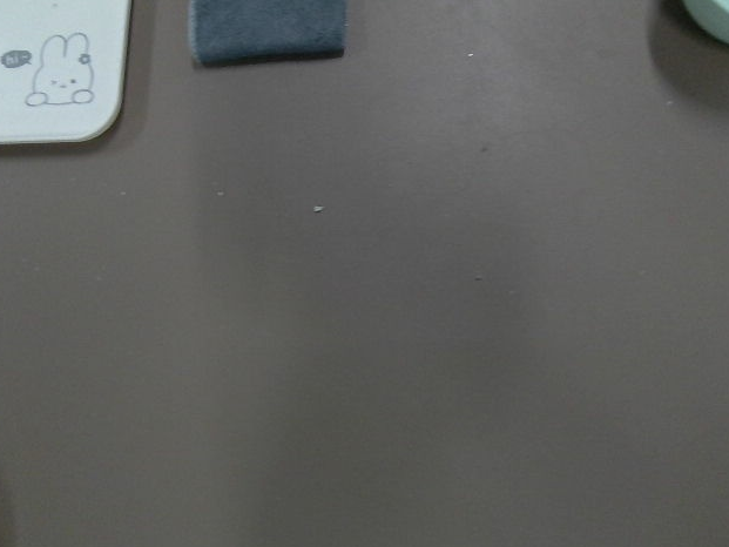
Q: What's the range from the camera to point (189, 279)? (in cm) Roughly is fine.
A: Looks like 41 centimeters.
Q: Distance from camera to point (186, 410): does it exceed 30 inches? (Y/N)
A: N
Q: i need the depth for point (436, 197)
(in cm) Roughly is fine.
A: Approximately 39 centimeters.
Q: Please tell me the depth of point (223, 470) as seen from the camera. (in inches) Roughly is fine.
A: 15 inches or so.
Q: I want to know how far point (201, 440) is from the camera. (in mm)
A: About 387 millimeters.
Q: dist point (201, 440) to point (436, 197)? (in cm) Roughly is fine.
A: I'd say 24 centimeters.
